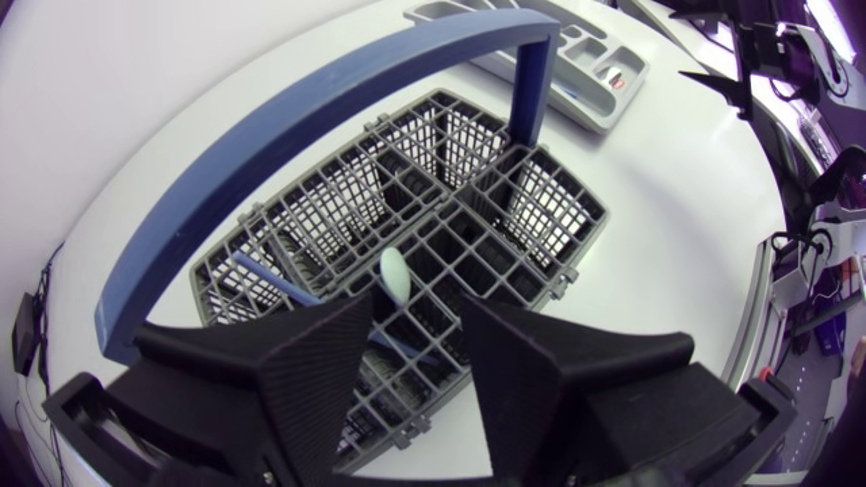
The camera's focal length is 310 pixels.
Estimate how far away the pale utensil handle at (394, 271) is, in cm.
14.2
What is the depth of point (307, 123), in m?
0.064
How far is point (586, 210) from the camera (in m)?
0.163
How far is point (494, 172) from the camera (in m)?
0.172
